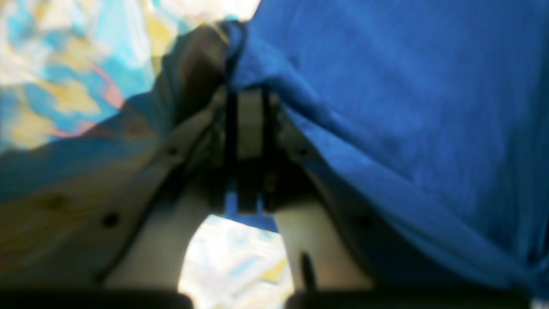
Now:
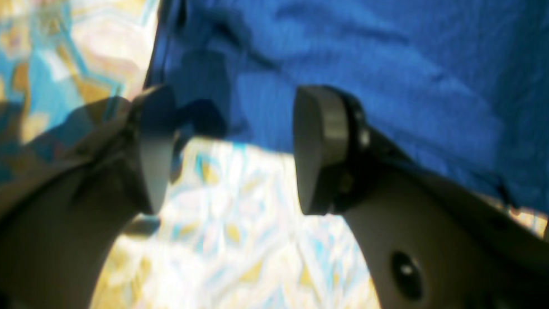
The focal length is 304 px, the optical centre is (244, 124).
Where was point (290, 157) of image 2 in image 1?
hidden
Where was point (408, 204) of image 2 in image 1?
on the gripper
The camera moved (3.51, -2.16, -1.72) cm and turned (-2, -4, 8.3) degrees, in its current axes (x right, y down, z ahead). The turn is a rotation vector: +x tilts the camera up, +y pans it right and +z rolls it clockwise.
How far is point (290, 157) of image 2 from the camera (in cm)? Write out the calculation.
Match in image 1: hidden, so can't triangulate
Estimated depth ≈ 20.5 cm
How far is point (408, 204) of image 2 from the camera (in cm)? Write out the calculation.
Match in image 1: it moves with the camera, so can't triangulate
Estimated depth ≈ 6.8 cm
